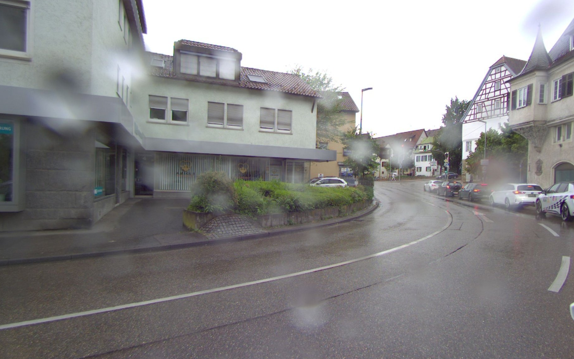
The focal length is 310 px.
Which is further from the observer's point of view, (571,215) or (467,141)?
(467,141)

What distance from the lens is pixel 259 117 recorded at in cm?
1976

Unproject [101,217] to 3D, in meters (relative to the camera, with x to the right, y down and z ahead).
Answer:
(-5.95, 1.18, 9.87)

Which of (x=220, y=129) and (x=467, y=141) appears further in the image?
(x=467, y=141)

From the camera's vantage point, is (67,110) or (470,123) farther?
(470,123)

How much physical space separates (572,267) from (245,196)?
41.2 feet

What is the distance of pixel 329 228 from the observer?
43.1 feet

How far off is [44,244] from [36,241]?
1.36 metres

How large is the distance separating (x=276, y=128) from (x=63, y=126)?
1312 centimetres

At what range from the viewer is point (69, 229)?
8.33 meters

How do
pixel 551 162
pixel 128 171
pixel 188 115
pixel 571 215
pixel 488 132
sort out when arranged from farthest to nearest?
pixel 488 132 > pixel 551 162 > pixel 188 115 > pixel 128 171 > pixel 571 215

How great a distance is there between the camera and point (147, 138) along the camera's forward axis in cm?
1670

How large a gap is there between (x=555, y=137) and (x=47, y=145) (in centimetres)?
2903

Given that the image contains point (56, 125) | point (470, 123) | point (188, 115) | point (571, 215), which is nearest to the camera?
point (56, 125)

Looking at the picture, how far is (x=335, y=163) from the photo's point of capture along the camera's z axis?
3430cm

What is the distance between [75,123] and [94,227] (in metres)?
2.83

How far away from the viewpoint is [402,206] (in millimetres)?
17835

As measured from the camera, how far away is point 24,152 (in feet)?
26.7

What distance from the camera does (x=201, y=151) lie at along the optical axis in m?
18.4

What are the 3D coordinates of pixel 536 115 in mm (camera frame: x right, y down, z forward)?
(18131, -4507, 22553)

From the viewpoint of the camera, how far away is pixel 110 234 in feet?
26.5

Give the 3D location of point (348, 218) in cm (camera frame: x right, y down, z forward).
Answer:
(269, 163, 1341)

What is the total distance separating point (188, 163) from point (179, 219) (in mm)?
8835
